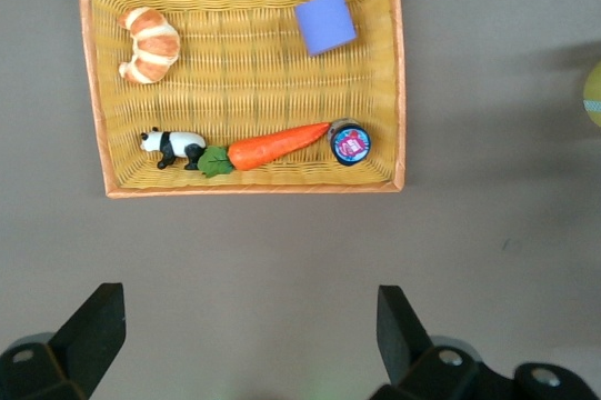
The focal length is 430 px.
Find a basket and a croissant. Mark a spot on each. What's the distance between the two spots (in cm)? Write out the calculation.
Basket: pixel (246, 79), depth ≈ 60.0 cm
Croissant: pixel (157, 42), depth ≈ 55.0 cm
Offset in the image plane ≈ 11.7 cm
Depth offset = 60.0 - 55.0 = 5.0 cm
Total distance = sqrt(offset in the image plane^2 + depth offset^2) = sqrt(11.7^2 + 5.0^2) = 12.7 cm
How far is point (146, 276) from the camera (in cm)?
65.3
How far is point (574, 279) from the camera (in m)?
0.628
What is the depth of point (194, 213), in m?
0.635
